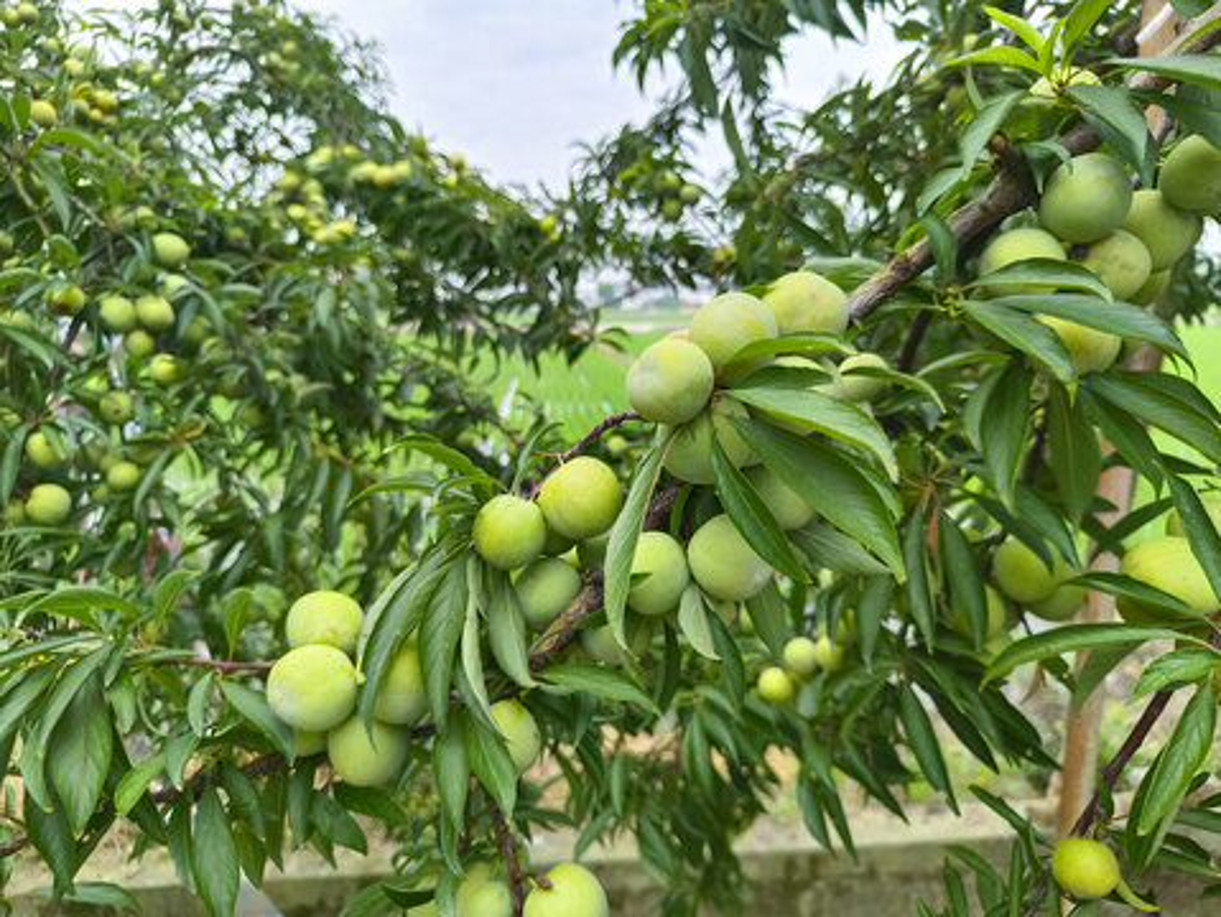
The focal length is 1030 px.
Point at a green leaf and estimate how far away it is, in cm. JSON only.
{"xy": [1071, 643], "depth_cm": 46.1}
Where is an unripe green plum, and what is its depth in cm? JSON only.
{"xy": [1087, 197], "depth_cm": 43.8}
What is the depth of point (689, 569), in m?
0.453
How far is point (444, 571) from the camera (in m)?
0.465
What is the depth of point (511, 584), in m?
0.474
